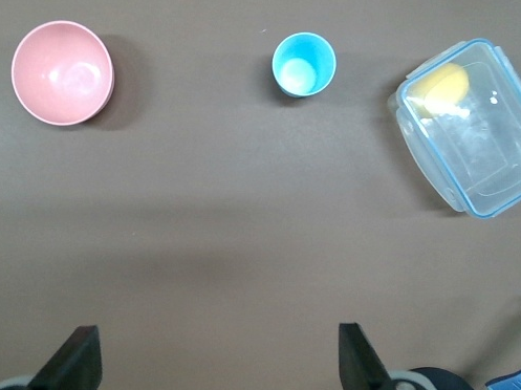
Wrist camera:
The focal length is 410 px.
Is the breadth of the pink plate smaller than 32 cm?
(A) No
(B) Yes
(B)
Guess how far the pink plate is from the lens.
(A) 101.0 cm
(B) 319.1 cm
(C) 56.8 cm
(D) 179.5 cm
(C)
